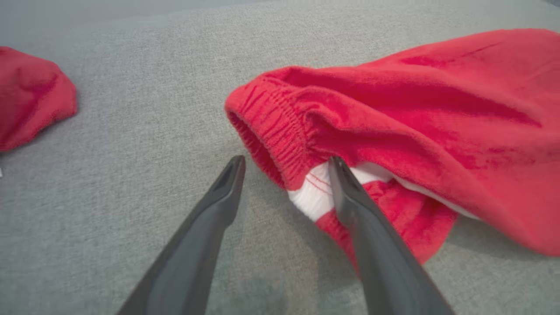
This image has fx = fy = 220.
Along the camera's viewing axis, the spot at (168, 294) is 5.4 cm out.
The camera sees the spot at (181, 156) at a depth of 13.1 cm.
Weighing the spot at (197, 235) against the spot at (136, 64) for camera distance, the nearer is the spot at (197, 235).
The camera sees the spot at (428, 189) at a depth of 10.2 cm.
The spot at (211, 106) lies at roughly 15.2 cm from the camera.
